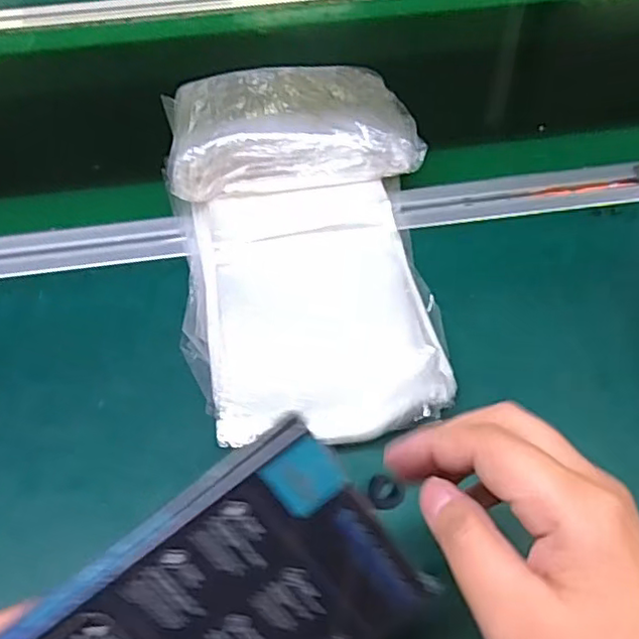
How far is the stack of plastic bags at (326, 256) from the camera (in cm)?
42.3
